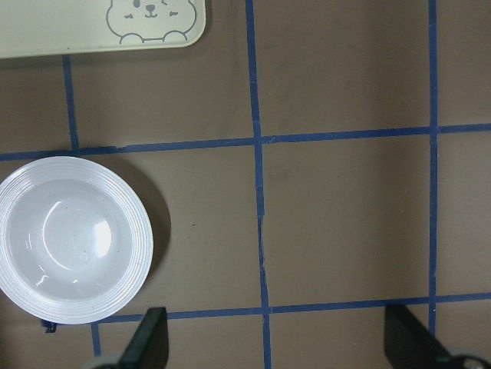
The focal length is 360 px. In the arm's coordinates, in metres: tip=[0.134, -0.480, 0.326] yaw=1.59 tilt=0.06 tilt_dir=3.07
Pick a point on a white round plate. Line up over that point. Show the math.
White round plate: at (77, 242)
Going straight down, the gripper lands at: (255, 213)
Gap right in the picture ≈ -0.247 m
Gap up in the picture ≈ -0.033 m
Picture right, in the arm's axes = (cos(yaw), sin(yaw)) = (cos(1.59), sin(1.59)) = (-0.019, 1.000)
Picture up, in the arm's axes = (-sin(yaw), cos(yaw)) = (-1.000, -0.019)
Move = gap right × picture right + gap up × picture up = -0.247 × (-0.019, 1.000) + (-0.033) × (-1.000, -0.019) = (0.038, -0.246) m
Goal = tip + move = (0.134, -0.480) + (0.038, -0.246) = (0.172, -0.726) m
Length of the move = √(0.038² + (-0.246)²) = 0.249 m
Lined up already (within 0.02 m)? 0.249 ≥ 0.02, so no
